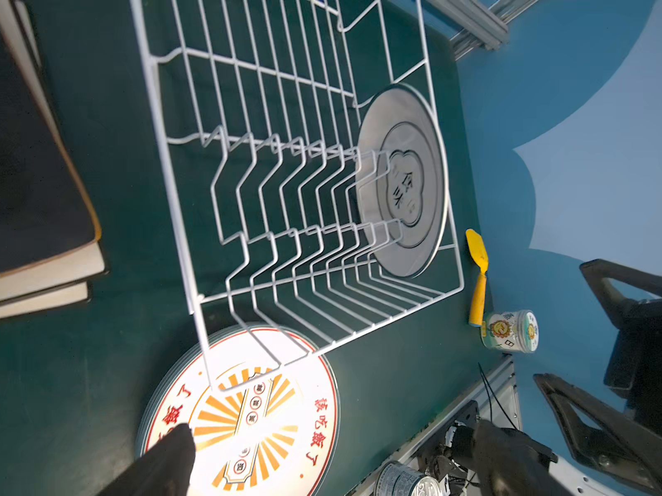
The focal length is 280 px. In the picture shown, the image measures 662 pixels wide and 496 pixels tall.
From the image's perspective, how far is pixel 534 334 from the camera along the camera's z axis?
22.71 inches

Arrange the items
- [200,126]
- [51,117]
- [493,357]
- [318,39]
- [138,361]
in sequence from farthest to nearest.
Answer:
1. [493,357]
2. [318,39]
3. [200,126]
4. [138,361]
5. [51,117]

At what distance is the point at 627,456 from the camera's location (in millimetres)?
150

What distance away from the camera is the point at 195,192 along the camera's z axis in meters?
0.29

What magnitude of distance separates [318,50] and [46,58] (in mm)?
291

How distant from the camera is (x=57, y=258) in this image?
19.3 cm

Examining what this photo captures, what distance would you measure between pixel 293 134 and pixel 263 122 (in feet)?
0.13

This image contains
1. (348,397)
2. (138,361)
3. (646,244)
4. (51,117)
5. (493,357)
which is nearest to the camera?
(51,117)

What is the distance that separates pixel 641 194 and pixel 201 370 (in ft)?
2.48

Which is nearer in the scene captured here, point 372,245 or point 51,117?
point 51,117

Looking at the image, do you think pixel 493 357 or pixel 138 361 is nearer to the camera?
pixel 138 361

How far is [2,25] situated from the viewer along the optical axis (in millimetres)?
202

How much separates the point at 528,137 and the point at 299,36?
53.4 cm

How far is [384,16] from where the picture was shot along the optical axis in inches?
20.81

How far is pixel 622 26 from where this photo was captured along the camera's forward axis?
1.709ft

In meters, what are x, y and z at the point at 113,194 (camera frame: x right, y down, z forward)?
(-0.189, -0.042, 0.247)

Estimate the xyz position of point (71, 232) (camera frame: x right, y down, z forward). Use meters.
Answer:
(-0.183, -0.010, 0.199)

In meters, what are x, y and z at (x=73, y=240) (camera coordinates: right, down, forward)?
(-0.182, -0.005, 0.199)

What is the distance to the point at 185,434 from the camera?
3.21 inches

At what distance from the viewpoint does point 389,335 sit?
0.43m

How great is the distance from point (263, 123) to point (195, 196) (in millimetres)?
115

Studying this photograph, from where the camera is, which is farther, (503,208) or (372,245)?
(503,208)

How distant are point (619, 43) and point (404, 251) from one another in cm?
56.6
